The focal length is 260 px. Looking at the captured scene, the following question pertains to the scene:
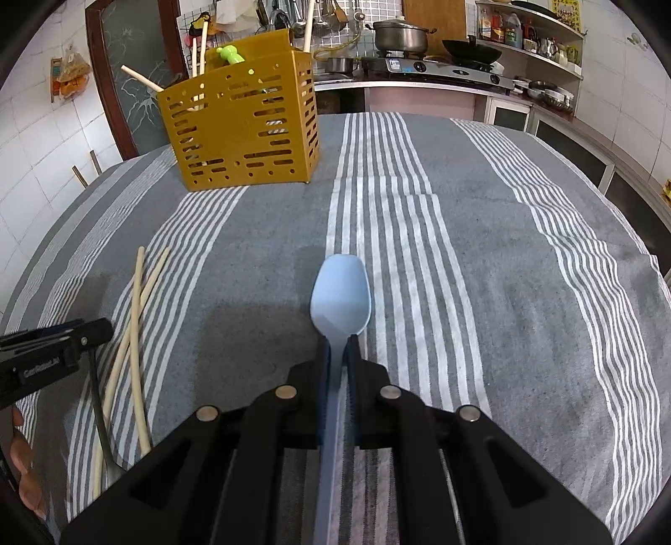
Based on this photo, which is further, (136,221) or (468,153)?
(468,153)

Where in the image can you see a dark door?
(125,84)

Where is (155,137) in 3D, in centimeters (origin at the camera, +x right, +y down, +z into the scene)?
(-112.4, -85.6, 113.6)

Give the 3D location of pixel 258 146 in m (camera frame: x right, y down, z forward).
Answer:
(-0.073, -0.121, 0.214)

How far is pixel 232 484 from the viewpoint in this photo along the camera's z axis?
0.132 ft

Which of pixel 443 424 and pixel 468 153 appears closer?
pixel 443 424

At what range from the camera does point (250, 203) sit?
220 mm

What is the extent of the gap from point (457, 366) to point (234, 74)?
0.267 meters

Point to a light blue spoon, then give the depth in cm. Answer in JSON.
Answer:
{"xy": [341, 293], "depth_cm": 14.2}

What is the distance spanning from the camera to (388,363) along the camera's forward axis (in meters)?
0.119

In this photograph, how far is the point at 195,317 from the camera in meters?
0.144

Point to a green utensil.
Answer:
(230, 55)

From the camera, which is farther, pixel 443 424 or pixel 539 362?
pixel 539 362

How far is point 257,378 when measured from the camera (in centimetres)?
11.8

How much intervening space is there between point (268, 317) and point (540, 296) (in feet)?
0.560

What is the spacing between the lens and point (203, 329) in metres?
0.138

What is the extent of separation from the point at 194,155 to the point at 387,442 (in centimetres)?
28.9

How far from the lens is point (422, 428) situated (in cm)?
6.0

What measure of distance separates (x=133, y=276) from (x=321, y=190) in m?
0.186

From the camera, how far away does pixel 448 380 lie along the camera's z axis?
10.9cm
